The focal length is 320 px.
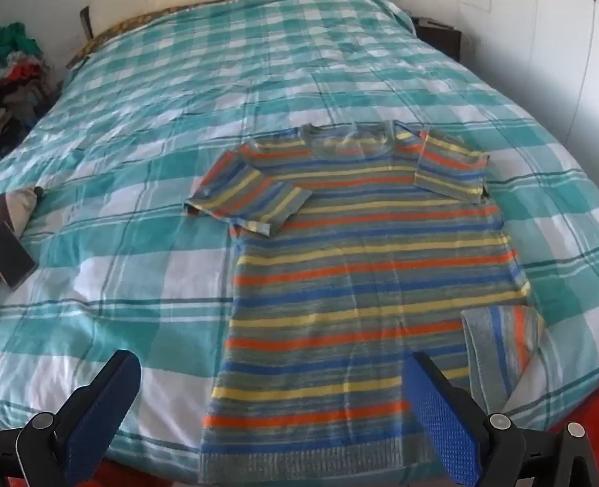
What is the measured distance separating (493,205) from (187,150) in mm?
528

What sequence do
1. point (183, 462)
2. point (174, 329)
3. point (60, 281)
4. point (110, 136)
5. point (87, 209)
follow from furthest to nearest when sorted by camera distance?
point (110, 136) > point (87, 209) > point (60, 281) > point (174, 329) > point (183, 462)

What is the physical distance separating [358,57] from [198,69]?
0.568m

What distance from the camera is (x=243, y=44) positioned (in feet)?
3.756

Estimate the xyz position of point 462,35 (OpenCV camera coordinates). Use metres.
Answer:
(1.039, -1.289, 1.442)

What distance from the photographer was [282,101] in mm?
663

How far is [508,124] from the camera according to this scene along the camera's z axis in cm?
53.1

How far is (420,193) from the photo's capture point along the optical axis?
0.426 metres

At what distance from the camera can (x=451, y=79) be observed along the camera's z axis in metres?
0.711

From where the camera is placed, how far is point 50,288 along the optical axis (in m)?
0.373

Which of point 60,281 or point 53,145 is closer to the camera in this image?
point 60,281

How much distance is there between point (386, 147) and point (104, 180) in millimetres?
531

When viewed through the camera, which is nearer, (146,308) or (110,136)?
(146,308)

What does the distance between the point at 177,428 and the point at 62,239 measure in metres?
0.403

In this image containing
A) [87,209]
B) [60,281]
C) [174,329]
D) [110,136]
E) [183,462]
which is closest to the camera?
[183,462]

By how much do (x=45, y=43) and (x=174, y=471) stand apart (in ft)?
8.610

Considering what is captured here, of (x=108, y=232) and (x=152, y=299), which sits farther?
(x=108, y=232)

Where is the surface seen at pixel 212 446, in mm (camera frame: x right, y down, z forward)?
(-73, 177, 227)

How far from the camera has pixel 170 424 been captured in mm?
244

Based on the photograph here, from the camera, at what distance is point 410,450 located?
218 mm

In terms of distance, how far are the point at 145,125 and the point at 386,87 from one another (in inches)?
23.67

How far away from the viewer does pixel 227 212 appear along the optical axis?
41.9 centimetres

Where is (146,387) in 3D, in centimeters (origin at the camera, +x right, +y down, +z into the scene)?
(-15.2, 14.4, 26.7)
